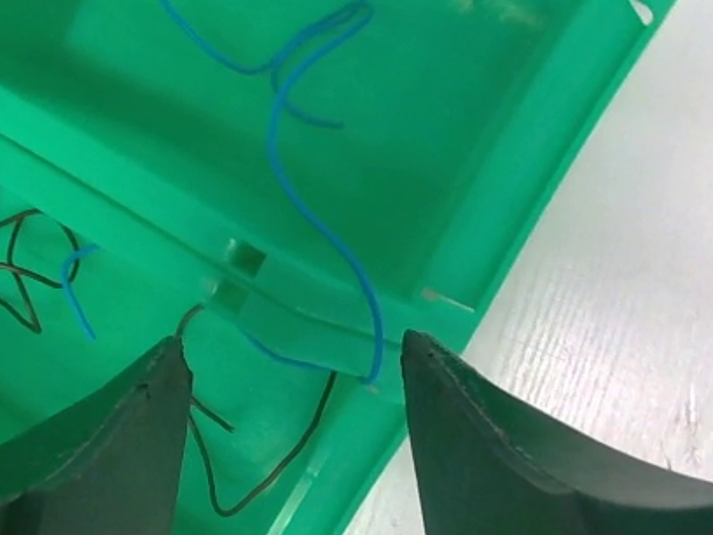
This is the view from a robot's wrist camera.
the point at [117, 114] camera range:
23 centimeters
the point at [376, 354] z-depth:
17 centimeters
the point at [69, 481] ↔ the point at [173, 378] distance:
6 centimeters
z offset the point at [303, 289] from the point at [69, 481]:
8 centimeters
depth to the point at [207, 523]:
24 centimeters
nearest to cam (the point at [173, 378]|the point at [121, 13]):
the point at [173, 378]
